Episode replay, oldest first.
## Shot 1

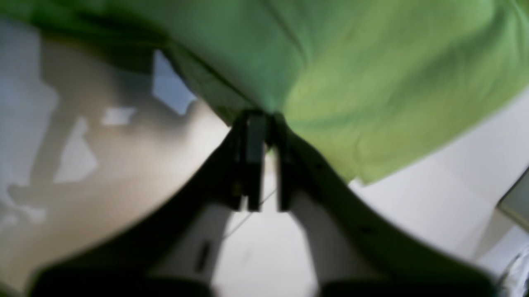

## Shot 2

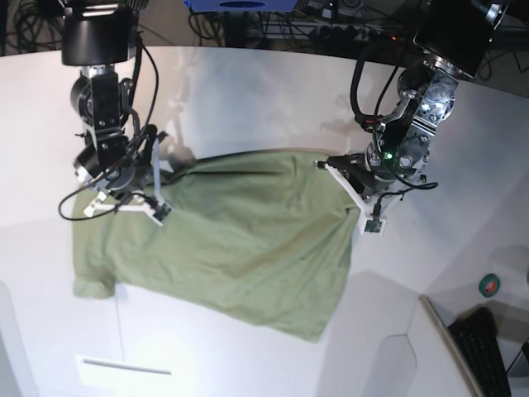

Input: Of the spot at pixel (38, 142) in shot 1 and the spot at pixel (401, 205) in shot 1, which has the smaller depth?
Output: spot at pixel (38, 142) in shot 1
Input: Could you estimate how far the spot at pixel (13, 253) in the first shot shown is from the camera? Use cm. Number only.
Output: 13
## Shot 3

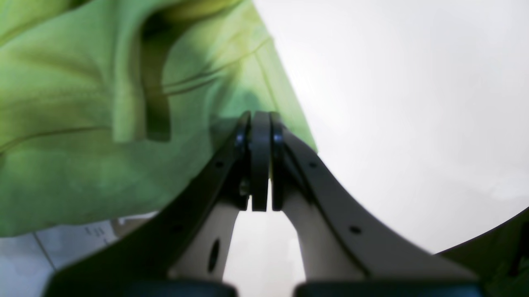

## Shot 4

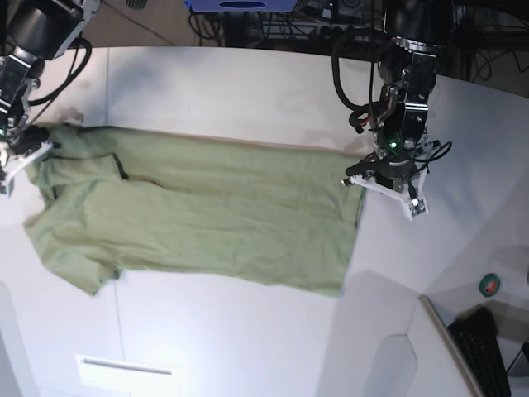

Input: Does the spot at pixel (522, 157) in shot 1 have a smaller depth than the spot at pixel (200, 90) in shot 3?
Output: No.
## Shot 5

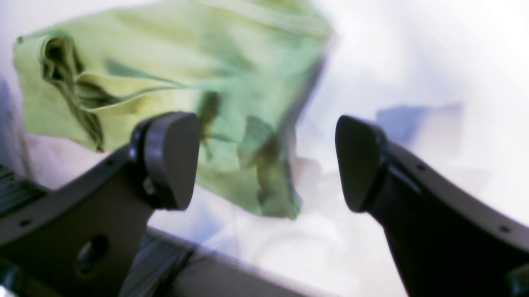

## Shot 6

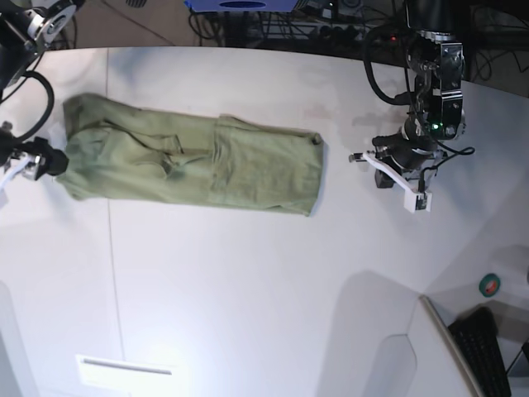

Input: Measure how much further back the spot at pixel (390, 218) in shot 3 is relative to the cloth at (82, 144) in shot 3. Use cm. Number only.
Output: 7
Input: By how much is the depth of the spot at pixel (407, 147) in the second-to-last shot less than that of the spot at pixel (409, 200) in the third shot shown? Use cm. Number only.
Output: 5
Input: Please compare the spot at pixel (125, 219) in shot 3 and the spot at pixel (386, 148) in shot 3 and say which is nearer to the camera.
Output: spot at pixel (125, 219) in shot 3
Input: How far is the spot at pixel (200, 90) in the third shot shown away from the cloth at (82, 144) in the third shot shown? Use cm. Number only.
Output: 7
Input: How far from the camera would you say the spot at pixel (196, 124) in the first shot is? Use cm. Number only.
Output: 13
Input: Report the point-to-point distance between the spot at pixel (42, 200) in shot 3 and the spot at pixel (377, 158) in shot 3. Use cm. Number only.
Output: 21
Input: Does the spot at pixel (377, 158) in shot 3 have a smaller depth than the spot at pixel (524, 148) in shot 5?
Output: No.
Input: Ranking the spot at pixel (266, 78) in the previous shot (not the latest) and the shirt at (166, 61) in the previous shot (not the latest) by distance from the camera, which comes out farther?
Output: shirt at (166, 61) in the previous shot (not the latest)
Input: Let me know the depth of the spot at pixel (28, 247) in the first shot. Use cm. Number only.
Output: 13
